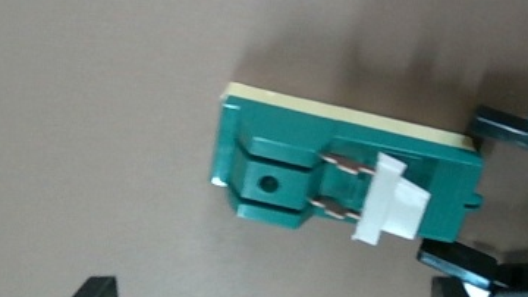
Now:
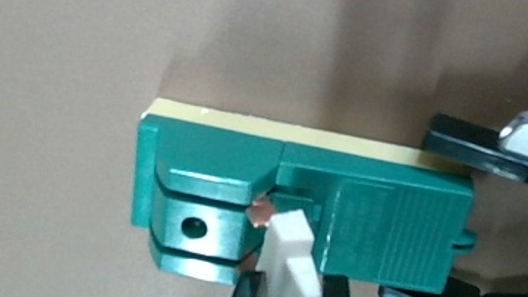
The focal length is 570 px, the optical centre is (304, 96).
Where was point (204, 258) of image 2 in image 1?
[275, 207]
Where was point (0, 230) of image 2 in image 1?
[87, 186]
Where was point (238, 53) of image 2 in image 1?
[302, 46]
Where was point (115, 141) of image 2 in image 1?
[192, 115]
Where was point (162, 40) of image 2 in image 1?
[239, 33]
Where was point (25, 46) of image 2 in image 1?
[124, 33]
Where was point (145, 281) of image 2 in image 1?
[208, 234]
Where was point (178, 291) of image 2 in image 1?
[235, 244]
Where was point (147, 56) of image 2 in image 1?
[226, 45]
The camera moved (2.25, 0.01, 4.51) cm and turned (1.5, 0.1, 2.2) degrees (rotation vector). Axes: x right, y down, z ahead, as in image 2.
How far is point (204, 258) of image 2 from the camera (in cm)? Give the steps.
Match in image 1: (275, 207)
Lens distortion: small
Corrected for the turn = (275, 207) rotated by (-1.5, -0.1, -2.2) degrees = (278, 224)
Disparity in x = 278 - 204 = 74 px
Pixels from centre = 278 - 304 = -26 px
Depth = (focal length × move right - pixels from centre × move ahead) / disparity = (570 × 2.25 - (-26) × 4.51) / 74 = (1282.5 - (-117.26)) / 74 = 1399.76 / 74 = 18.9 cm
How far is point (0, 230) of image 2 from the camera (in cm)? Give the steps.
Match in image 1: (87, 186)
Lens distortion: small
Corrected for the turn = (87, 186) rotated by (-1.5, -0.1, -2.2) degrees = (89, 210)
Disparity in x = 89 - 0 = 89 px
Pixels from centre = 89 - 304 = -215 px
Depth = (focal length × move right - pixels from centre × move ahead) / disparity = (570 × 2.25 - (-215) × 4.51) / 89 = (1282.5 - (-969.65)) / 89 = 2252.15 / 89 = 25.3 cm
